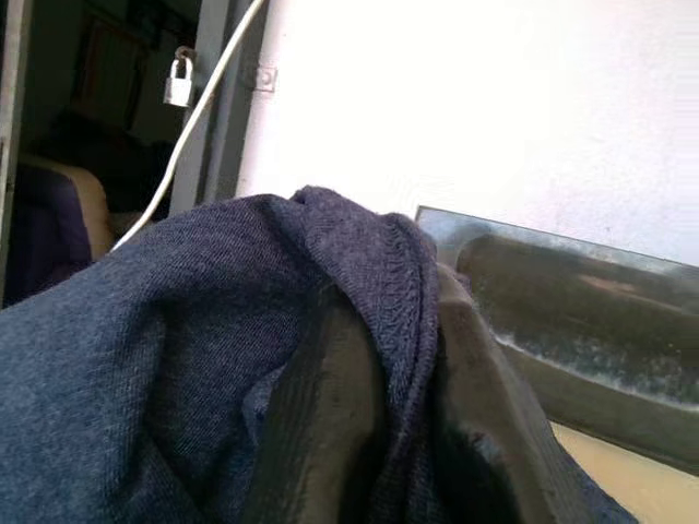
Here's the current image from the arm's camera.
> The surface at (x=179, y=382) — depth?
It's roughly 0.080 m from the lens.
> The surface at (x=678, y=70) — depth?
It's roughly 0.484 m from the lens.
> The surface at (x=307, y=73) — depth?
It's roughly 0.649 m from the lens.
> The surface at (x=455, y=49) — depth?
It's roughly 0.567 m from the lens.
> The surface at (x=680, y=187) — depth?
It's roughly 0.492 m from the lens.
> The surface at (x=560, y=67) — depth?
It's roughly 0.525 m from the lens.
